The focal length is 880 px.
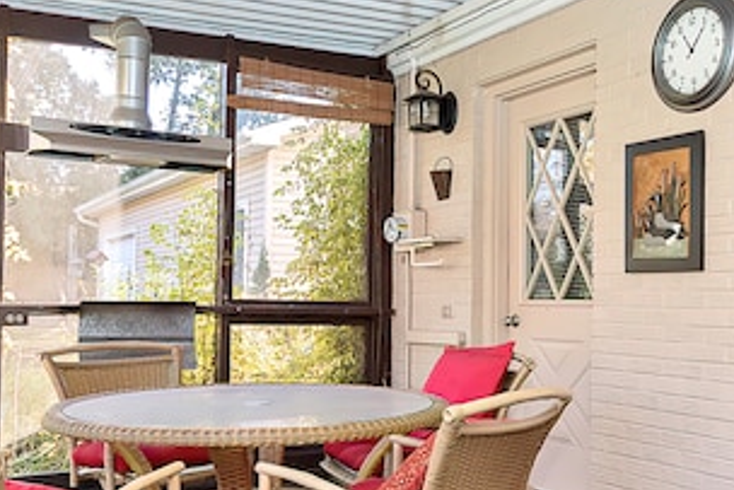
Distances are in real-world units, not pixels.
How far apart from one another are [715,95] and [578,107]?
43.3 inches

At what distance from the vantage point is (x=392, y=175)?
18.7 ft

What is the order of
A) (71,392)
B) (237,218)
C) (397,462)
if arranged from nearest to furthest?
1. (397,462)
2. (71,392)
3. (237,218)

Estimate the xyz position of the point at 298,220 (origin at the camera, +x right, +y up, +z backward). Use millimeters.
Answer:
(-404, 137, -5513)

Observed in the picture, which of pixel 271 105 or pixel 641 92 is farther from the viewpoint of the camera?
pixel 271 105

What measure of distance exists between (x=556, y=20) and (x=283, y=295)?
229 centimetres

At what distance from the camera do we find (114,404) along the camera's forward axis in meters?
2.87

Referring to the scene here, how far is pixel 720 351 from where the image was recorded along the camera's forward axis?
3.21 metres

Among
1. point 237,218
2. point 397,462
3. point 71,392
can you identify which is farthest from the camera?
point 237,218

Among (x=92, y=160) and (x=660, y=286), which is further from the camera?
(x=92, y=160)

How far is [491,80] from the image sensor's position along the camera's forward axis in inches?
189

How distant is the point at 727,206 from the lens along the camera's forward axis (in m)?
3.24

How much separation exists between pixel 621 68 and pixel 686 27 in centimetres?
41

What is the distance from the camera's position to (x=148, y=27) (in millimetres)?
5258

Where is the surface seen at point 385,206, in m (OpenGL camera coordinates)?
(0.13, 0.24, -5.66)

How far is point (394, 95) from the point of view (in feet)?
18.8

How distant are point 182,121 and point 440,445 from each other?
3.71 m

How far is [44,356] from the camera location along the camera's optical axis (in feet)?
12.7

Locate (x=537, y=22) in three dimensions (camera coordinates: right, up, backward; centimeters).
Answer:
(86, 110, -445)

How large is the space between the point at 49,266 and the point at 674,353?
3303mm

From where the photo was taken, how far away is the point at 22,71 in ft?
16.4

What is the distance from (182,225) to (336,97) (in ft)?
3.99
